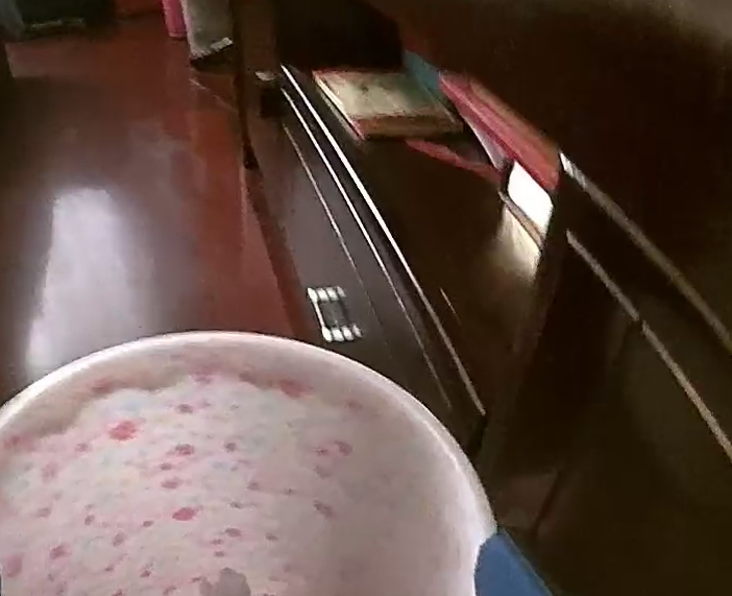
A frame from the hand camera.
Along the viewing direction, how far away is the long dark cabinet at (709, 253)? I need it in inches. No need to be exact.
The depth is 7 in.
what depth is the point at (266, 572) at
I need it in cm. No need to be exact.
The point at (266, 572) sits about 40 cm away.
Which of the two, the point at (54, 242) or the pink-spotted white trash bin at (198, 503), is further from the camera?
My answer is the point at (54, 242).
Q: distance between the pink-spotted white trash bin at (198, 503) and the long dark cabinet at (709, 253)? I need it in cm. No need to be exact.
Roughly 30 cm in a straight line.
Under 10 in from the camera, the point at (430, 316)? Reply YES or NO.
NO
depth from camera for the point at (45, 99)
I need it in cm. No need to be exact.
The camera is 172 cm from the point at (45, 99).
